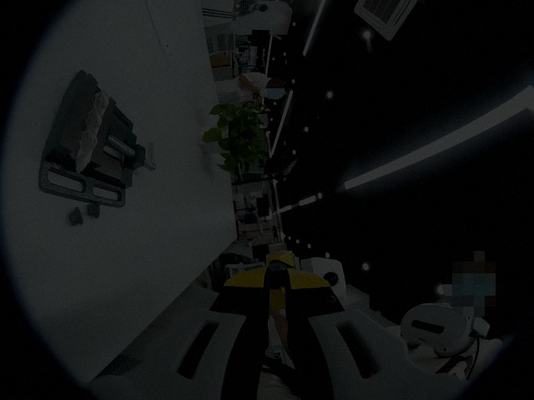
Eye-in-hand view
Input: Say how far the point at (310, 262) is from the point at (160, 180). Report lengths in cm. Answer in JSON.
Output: {"answer_cm": 33.7}
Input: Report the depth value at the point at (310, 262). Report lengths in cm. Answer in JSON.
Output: {"answer_cm": 24.5}
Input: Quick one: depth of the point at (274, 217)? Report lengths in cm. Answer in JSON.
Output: {"answer_cm": 576.0}
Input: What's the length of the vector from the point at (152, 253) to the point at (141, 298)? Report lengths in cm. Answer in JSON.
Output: {"answer_cm": 9.2}
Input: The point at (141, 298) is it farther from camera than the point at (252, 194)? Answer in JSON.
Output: {"answer": false}
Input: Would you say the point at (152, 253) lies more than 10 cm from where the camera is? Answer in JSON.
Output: {"answer": true}
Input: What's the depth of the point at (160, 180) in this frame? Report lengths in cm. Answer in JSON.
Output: {"answer_cm": 32.6}
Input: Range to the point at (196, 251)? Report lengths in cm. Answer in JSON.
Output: {"answer_cm": 50.5}
